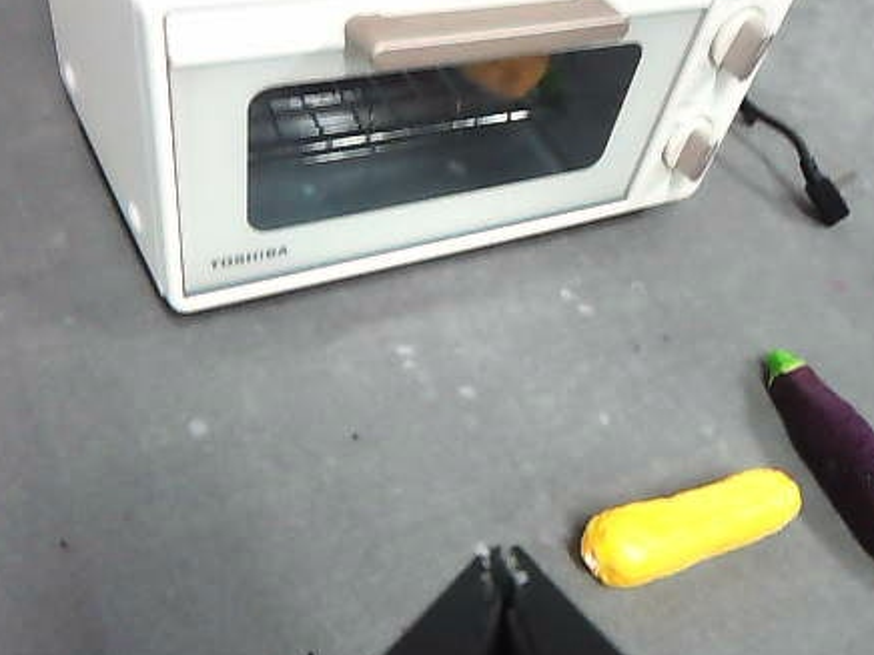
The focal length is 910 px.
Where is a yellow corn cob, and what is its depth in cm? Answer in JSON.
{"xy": [688, 527], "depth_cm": 45.2}
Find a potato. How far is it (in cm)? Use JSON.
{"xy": [506, 77], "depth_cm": 46.8}
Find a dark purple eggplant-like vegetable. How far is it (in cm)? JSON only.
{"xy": [862, 467], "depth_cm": 51.2}
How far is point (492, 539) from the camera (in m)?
0.47
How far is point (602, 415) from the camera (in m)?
0.53
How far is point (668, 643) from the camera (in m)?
0.45
